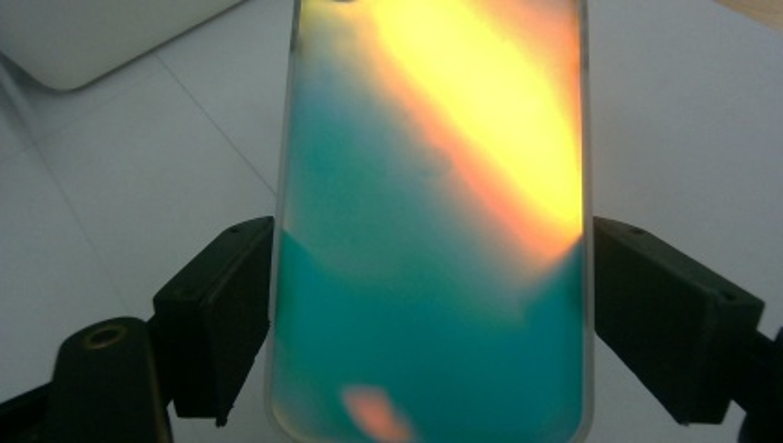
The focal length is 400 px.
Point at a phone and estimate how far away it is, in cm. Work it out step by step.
Location: (431, 349)
Edges: (277, 221), (588, 221)
Apparent size = 588 - 277 = 311 px
Actual size: about 6.2 cm
Depth = focal length * actual size / apparent size = 400 * 6.2 / 311 = 8.0 cm
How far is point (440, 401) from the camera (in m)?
0.078
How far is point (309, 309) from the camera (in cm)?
8.0
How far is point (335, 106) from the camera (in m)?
0.083
